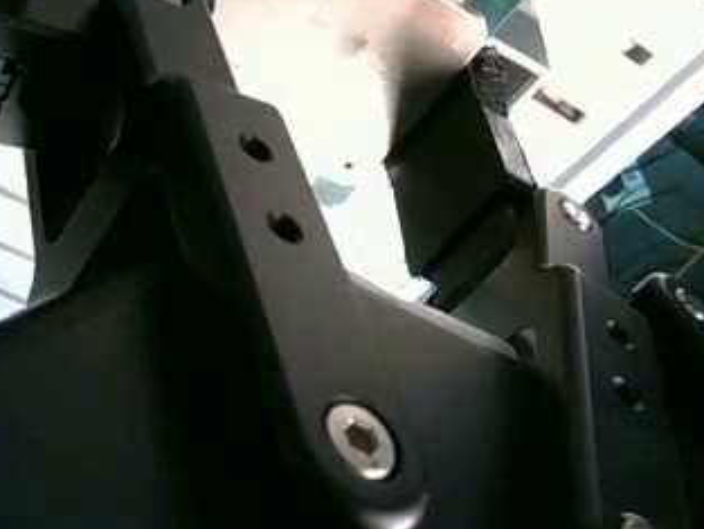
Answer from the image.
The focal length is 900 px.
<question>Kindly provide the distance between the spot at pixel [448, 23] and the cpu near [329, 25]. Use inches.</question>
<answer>0.8 inches</answer>
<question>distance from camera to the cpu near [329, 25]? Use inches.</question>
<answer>5.7 inches</answer>
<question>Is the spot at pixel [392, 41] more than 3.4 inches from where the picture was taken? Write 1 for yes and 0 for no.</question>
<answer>1</answer>
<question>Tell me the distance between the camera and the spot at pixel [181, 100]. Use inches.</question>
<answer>3.6 inches</answer>
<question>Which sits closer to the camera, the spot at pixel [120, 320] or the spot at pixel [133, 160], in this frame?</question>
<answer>the spot at pixel [120, 320]</answer>
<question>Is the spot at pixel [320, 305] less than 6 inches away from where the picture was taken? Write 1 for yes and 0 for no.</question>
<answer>1</answer>
